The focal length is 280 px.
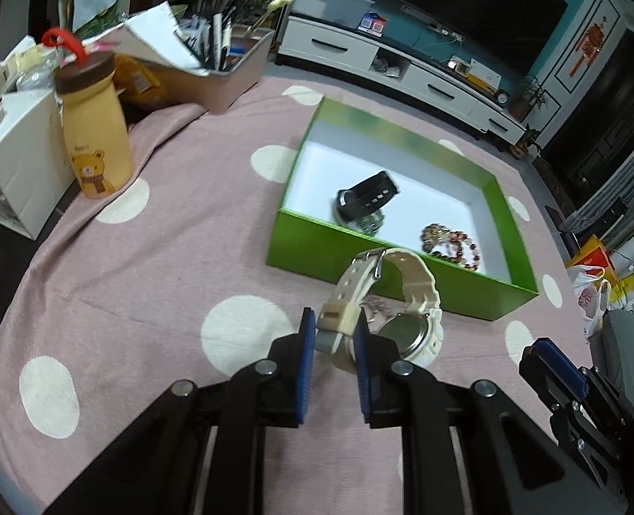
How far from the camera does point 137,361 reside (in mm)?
163

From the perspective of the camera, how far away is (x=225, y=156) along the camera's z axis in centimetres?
29.6

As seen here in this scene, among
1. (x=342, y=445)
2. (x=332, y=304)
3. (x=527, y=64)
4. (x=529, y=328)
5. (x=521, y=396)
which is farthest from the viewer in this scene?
(x=527, y=64)

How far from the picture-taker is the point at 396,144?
1.085 ft

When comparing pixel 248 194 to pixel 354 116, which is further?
pixel 354 116

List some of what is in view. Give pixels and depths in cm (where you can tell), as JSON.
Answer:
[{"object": "cream watch", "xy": [415, 315], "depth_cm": 13.9}, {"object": "yellow bear bottle", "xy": [95, 132]}, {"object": "black watch", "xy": [368, 197], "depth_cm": 24.3}, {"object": "white box", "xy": [14, 172]}]

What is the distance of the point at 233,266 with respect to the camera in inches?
9.04

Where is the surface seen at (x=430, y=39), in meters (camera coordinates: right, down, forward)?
(0.828, -1.618, 1.432)

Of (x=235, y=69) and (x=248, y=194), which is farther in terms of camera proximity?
(x=235, y=69)

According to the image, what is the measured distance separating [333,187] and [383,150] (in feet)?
0.317

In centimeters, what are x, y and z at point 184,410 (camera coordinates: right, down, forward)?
(-3.5, 4.0, 5.8)

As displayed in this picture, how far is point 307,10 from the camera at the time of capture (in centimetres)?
115.7

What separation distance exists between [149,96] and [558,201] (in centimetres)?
301.3

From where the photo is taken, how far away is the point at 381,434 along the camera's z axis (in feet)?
0.608

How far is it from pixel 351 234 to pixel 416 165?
22.9 centimetres

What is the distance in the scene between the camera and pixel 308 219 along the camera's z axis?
18.4 cm

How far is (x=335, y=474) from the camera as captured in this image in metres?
0.160

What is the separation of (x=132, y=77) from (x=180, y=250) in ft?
0.748
